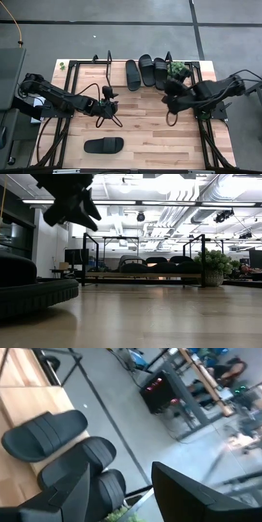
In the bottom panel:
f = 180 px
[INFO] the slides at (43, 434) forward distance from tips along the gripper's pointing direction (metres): 0.283
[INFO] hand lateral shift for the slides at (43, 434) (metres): left 0.149
